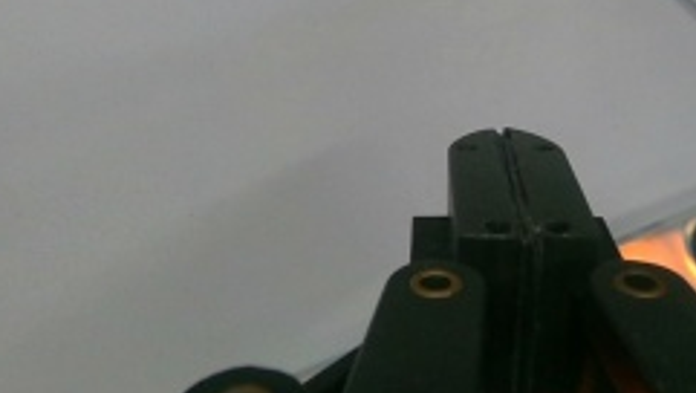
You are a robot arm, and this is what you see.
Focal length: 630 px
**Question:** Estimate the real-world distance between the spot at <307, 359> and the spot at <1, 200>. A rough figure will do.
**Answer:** 78 mm

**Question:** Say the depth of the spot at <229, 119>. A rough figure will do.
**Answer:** 160 mm

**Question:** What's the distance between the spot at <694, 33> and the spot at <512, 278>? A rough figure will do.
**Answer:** 152 mm

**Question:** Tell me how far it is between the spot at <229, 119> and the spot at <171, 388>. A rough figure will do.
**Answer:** 64 mm

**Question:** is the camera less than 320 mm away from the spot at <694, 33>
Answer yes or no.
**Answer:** yes

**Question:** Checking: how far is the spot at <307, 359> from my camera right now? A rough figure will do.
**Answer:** 132 mm

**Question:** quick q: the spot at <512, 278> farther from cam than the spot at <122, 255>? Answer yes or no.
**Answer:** no

